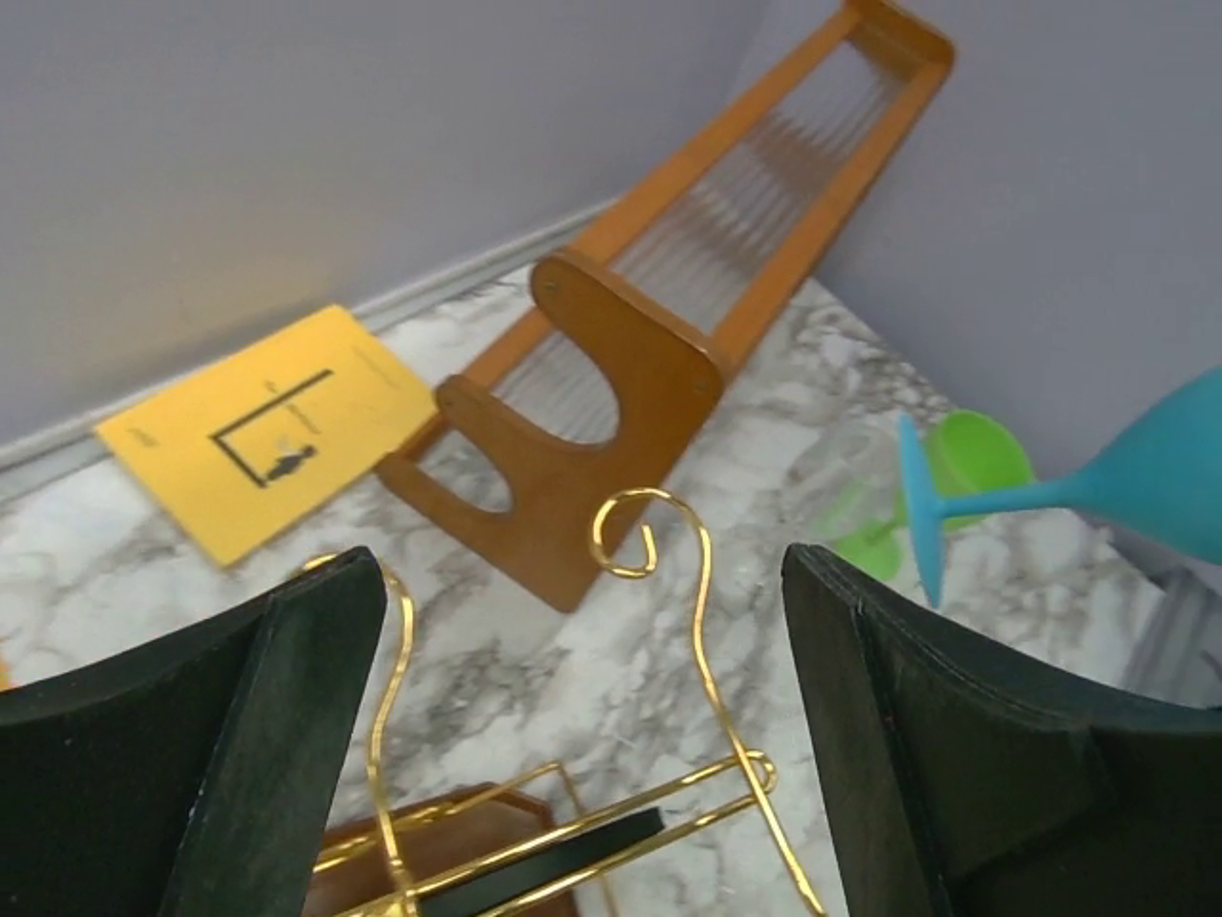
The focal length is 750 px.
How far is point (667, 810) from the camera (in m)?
0.529
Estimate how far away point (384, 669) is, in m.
0.522
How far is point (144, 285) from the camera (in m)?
0.516
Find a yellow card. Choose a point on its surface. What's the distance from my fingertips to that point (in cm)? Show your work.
Where the fingertips would meet: at (581, 561), depth ≈ 14.9 cm
Yellow card: at (249, 444), depth ≈ 56.2 cm
Forward = object depth - fingertip depth = 56.2 - 14.9 = 41.3 cm
Right of the fingertips ≈ -27.1 cm
Down from the fingertips ≈ -3.7 cm
Straight-line distance = √(forward² + right² + down²) = √(41.3² + (-27.1)² + (-3.7)²) = 49.5 cm
